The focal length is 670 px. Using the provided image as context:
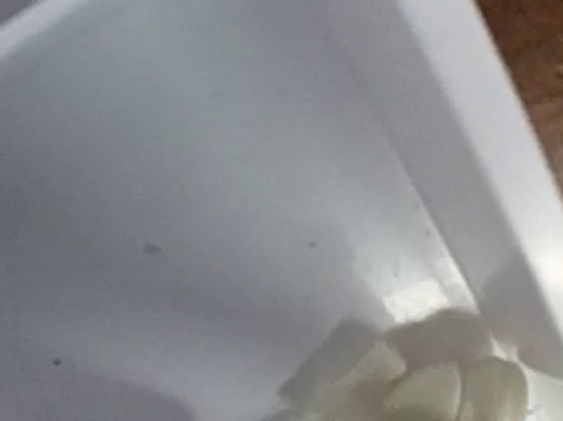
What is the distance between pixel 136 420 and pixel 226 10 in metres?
0.063

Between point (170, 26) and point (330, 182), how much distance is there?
0.030 meters

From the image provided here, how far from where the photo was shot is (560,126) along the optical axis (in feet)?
0.326

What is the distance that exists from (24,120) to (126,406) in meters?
0.045

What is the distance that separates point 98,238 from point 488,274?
5.7 cm

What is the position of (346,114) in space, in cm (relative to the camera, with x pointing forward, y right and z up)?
(9.0, 0.9, 1.3)

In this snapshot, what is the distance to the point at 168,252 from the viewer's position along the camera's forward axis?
0.303 feet

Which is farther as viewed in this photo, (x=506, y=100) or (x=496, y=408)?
(x=496, y=408)

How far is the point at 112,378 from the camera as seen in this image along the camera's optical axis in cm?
9.7

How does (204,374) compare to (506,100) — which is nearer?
(506,100)

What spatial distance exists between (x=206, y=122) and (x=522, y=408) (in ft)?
0.221

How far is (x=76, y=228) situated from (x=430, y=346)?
57 millimetres

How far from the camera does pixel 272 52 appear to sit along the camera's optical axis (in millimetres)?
86

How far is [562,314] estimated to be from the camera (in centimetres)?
6.2

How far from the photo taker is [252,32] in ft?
0.277

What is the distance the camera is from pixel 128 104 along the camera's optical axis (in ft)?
0.279

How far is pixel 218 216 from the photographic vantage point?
0.092 m

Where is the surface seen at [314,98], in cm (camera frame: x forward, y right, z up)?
(8.9, 0.4, 1.5)

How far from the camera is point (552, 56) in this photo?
3.76 inches

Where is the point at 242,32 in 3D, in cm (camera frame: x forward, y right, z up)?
(8.4, -0.5, 2.3)
